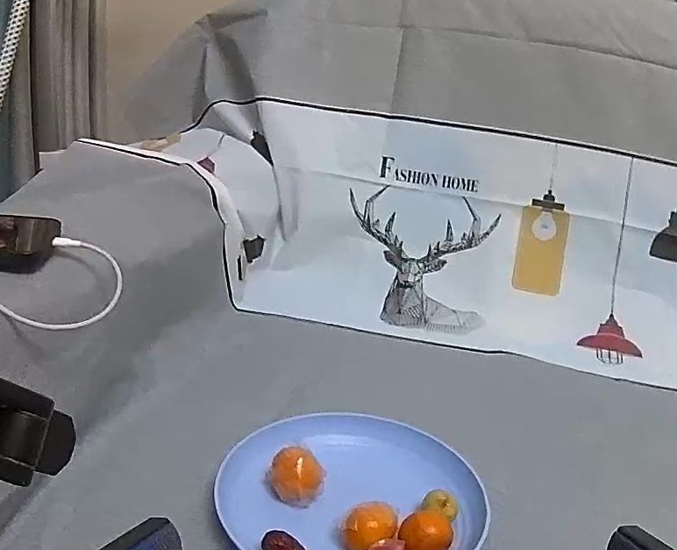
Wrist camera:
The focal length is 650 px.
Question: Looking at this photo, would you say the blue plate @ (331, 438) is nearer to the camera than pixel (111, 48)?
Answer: yes

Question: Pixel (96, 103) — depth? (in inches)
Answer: The camera is 46.4 inches from pixel (96, 103).

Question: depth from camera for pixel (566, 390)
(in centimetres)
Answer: 64.0 centimetres from the camera.

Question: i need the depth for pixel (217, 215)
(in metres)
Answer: Its depth is about 0.716 metres.

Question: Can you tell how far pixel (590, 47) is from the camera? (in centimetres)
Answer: Roughly 75.6 centimetres.

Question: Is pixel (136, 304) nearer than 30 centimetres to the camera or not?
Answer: no

